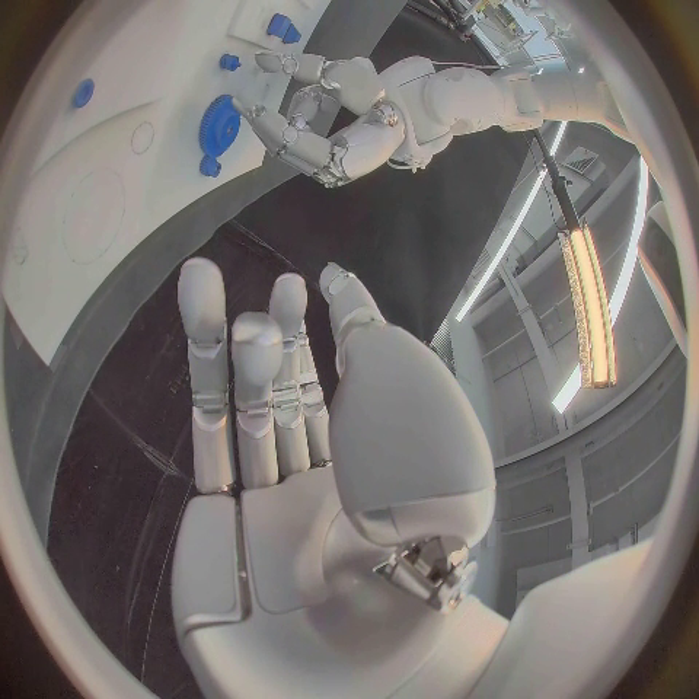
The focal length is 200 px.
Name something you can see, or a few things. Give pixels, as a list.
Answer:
- blue gear [220,127]

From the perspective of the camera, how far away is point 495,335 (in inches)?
96.97

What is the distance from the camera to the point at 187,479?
0.471m

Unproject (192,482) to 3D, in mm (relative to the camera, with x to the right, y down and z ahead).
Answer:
(-487, 350, 472)

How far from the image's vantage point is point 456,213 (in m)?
0.779

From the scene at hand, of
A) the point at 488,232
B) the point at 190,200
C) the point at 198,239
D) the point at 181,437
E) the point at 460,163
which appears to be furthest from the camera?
the point at 488,232

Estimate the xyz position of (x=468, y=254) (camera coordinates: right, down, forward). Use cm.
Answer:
(69.5, -41.9, 90.6)

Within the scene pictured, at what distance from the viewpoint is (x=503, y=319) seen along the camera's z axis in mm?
2362

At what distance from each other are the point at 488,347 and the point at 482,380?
28.90 inches

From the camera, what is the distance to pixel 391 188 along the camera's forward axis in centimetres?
73.9

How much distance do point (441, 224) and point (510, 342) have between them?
237.6 centimetres

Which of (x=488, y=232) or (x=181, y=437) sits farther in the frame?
(x=488, y=232)

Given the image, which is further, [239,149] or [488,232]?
[488,232]

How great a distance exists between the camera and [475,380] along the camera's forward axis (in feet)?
6.494

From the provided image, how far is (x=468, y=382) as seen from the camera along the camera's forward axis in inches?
72.00

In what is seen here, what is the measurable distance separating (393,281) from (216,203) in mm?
923

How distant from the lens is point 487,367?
2466 millimetres

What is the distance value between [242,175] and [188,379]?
562mm
